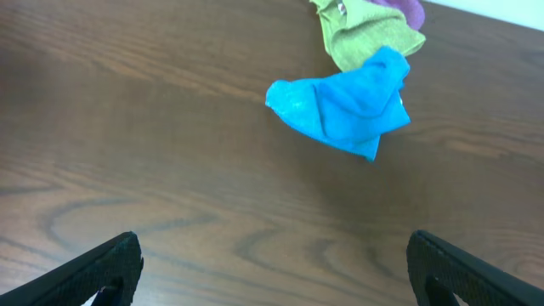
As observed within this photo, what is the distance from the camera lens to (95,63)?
1.358 feet

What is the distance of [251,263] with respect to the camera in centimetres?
33.9

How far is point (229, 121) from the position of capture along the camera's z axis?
409mm

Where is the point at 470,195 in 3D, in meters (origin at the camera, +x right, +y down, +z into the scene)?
(0.309, 0.067, 0.419)

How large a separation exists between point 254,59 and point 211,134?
15.5 cm

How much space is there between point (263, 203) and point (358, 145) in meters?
0.17

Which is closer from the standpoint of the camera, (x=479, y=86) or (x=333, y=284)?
(x=333, y=284)

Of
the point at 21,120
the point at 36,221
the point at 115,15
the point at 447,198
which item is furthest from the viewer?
the point at 115,15

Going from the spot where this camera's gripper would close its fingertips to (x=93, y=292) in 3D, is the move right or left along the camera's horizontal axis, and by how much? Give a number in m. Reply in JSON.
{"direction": "left", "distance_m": 0.046}

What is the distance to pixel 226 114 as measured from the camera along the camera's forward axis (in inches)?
16.25

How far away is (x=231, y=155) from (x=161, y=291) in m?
0.19

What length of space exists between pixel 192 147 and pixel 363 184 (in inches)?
9.86

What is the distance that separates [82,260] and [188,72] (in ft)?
1.31

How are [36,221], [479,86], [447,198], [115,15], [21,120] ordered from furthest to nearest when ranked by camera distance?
1. [479,86]
2. [115,15]
3. [447,198]
4. [21,120]
5. [36,221]

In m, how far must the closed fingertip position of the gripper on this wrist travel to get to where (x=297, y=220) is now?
0.28

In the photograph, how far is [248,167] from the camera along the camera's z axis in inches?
15.21

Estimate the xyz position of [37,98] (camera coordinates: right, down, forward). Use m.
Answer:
(-0.322, -0.074, 0.380)

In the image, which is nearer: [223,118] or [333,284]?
[333,284]

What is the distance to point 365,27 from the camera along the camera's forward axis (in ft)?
1.46

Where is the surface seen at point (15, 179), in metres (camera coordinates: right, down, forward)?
(-0.313, 0.035, 0.337)

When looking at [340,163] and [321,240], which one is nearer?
[321,240]

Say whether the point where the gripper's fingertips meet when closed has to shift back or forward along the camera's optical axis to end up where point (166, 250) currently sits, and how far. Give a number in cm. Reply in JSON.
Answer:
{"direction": "forward", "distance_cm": 23.6}

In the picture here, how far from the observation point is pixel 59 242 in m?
0.32

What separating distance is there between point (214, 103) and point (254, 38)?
0.15m

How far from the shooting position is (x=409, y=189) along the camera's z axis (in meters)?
0.41

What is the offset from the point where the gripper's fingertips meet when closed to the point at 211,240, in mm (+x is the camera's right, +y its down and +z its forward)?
(-72, 75, 248)

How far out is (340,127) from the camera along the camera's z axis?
1.365 ft
